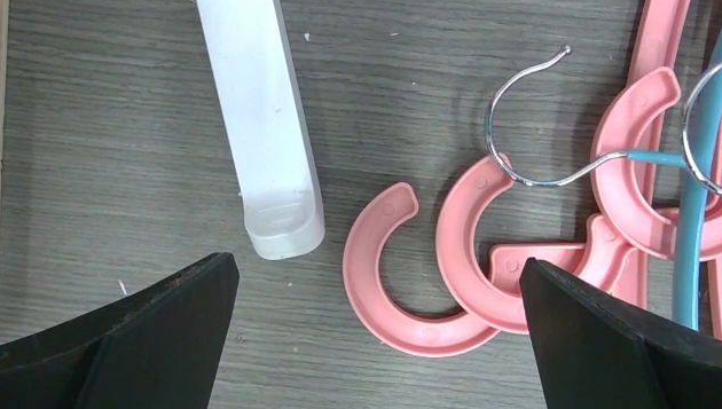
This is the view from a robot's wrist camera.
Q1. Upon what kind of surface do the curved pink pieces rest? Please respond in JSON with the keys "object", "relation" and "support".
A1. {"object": "curved pink pieces", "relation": "on", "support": "grey wood-grain surface"}

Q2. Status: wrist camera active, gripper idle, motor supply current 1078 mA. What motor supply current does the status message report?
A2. The reported motor supply current is 1078 mA.

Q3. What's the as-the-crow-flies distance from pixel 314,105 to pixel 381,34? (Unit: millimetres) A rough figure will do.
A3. 41 millimetres.

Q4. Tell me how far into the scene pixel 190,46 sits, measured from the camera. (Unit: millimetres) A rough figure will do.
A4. 212 millimetres.

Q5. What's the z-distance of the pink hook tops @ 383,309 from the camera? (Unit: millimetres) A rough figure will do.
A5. 216 millimetres.

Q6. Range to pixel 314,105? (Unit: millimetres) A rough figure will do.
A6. 212 millimetres.

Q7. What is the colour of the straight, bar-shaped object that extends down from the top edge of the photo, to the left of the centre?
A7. White, slightly bluish

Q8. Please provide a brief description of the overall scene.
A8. The photo looks down on a wood-grain surface holding a long bar-shaped object and, to the right, several overlapping hanger-like items with curved hooks. Some of the hooks are pink plastic, while others are shiny metal attached to blue parts. Two dark gripper fingers extend into view from the lower corners.

